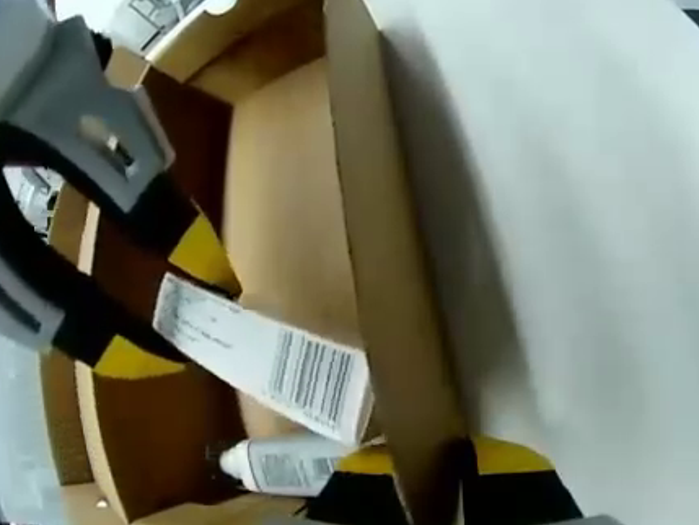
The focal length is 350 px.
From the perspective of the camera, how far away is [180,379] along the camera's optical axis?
176mm

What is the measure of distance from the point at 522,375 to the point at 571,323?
0.031 m

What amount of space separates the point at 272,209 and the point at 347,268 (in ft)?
0.223

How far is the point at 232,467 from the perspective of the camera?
0.505ft

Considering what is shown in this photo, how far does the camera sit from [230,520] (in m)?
0.115

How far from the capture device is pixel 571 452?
105mm

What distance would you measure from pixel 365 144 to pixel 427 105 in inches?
3.57

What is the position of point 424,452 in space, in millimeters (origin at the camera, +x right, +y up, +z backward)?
(17, -50, -78)

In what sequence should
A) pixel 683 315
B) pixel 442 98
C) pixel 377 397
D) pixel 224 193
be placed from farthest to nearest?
pixel 224 193 → pixel 442 98 → pixel 683 315 → pixel 377 397

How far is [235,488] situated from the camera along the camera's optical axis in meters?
0.154

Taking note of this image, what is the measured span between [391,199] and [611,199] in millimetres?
101

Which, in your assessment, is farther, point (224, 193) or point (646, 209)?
point (224, 193)

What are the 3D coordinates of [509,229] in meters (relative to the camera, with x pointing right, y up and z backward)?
(0.070, 0.016, -0.140)

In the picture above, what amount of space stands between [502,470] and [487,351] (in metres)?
0.068

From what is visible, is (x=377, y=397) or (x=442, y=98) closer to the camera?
(x=377, y=397)

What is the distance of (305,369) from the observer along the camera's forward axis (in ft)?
0.316

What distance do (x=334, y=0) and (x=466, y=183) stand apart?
107 mm

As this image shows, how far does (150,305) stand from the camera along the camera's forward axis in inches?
6.96

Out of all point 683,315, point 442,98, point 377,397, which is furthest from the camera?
point 442,98

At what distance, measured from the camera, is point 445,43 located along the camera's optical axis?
0.182m

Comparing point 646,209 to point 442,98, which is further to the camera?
point 442,98

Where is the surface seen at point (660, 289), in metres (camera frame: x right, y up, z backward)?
(0.130, -0.010, -0.101)

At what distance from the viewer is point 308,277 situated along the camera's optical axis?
0.181m
